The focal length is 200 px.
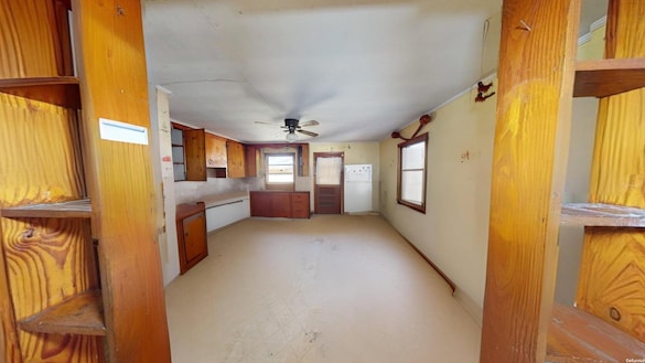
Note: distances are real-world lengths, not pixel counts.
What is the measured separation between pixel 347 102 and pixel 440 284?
90.1 inches

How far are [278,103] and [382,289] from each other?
234cm

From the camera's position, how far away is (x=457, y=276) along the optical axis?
6.84ft

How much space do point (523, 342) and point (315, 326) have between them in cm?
155

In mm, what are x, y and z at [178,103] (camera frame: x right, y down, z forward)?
(-1666, -910, 2264)

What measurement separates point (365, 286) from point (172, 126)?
3.61 metres

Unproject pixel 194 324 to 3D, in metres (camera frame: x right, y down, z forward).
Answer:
(-1.10, 1.22, 1.73)

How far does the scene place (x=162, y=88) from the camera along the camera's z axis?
189 cm

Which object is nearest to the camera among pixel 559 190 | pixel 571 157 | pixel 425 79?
pixel 559 190

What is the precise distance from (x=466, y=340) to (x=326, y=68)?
2.33m

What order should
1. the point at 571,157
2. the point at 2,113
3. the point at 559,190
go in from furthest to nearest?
the point at 571,157, the point at 2,113, the point at 559,190

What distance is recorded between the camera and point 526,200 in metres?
0.50

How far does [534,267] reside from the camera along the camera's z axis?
49 centimetres

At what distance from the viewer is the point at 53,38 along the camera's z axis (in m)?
0.63

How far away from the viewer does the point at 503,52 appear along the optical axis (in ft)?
1.84

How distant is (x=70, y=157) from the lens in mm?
672

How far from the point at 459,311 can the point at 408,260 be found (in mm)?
940

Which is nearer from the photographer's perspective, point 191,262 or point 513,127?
point 513,127

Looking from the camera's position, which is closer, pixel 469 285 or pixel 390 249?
pixel 469 285

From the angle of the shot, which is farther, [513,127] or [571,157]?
[571,157]

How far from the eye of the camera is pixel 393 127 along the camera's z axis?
356 cm

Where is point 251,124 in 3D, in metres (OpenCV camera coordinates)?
(-1.14, -0.94, 3.18)

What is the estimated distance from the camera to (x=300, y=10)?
3.03ft
